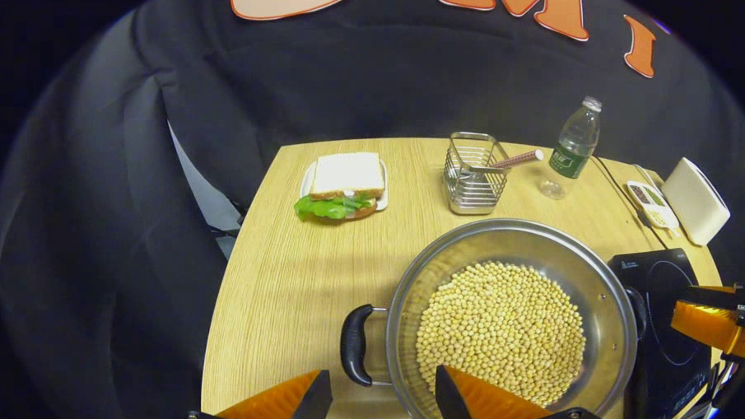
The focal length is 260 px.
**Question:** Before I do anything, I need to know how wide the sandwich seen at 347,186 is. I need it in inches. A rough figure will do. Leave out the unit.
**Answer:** 4

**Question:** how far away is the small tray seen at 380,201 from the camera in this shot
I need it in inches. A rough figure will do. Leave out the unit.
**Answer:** 14

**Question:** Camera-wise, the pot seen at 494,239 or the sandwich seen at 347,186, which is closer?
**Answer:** pot

